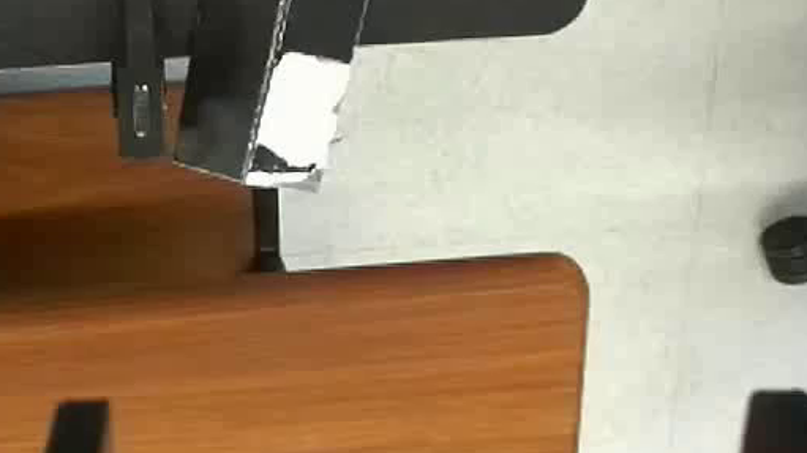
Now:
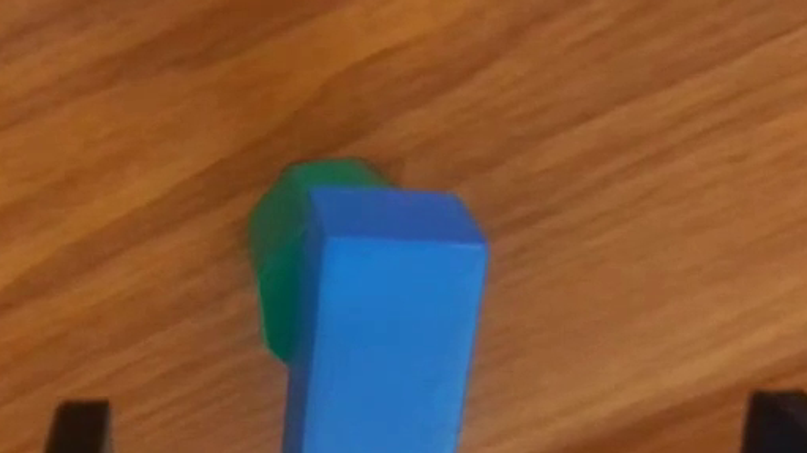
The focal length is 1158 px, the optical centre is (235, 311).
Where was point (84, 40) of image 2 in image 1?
out of view
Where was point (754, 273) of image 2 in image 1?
out of view
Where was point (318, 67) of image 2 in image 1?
out of view
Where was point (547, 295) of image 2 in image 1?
out of view
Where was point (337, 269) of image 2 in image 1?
out of view
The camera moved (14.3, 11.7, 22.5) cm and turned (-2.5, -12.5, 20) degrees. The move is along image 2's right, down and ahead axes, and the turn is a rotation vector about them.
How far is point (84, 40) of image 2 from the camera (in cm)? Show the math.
Match in image 1: out of view, so can't triangulate
Depth ≈ 25.3 cm
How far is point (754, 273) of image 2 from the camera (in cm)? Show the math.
Match in image 1: out of view, so can't triangulate
Depth ≈ 27.6 cm
